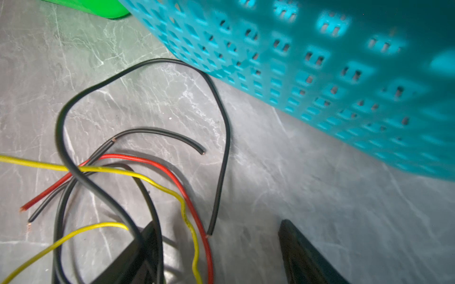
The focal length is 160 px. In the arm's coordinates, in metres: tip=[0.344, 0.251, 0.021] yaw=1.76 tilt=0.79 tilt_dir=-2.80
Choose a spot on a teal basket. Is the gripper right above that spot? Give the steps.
Teal basket: pixel (351, 65)
Spot straight below the gripper: (226, 226)
Error right in the picture ≈ 0.044 m
Error up in the picture ≈ 0.049 m
Picture right, in the arm's axes = (cos(yaw), sin(yaw)) = (cos(1.76), sin(1.76)) = (-0.188, 0.982)
Picture up, in the arm's axes = (-sin(yaw), cos(yaw)) = (-0.982, -0.188)
Move = error right × picture right + error up × picture up = 0.044 × (-0.188, 0.982) + 0.049 × (-0.982, -0.188) = (-0.056, 0.034) m
Target = tip + move = (0.344, 0.251) + (-0.056, 0.034) = (0.288, 0.285) m
Length of the move = √((-0.056)² + 0.034²) = 0.066 m
Lined up (within 0.02 m)? 0.066 ≥ 0.02, so no
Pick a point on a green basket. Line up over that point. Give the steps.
Green basket: pixel (109, 9)
Spot straight below the gripper: (226, 226)
Error right in the picture ≈ -0.118 m
Error up in the picture ≈ 0.186 m
Picture right, in the arm's axes = (cos(yaw), sin(yaw)) = (cos(1.76), sin(1.76)) = (-0.188, 0.982)
Picture up, in the arm's axes = (-sin(yaw), cos(yaw)) = (-0.982, -0.188)
Move = error right × picture right + error up × picture up = -0.118 × (-0.188, 0.982) + 0.186 × (-0.982, -0.188) = (-0.160, -0.151) m
Target = tip + move = (0.344, 0.251) + (-0.160, -0.151) = (0.184, 0.100) m
Length of the move = √((-0.160)² + (-0.151)²) = 0.220 m
Lined up to begin with (within 0.02 m)? 0.220 ≥ 0.02, so no
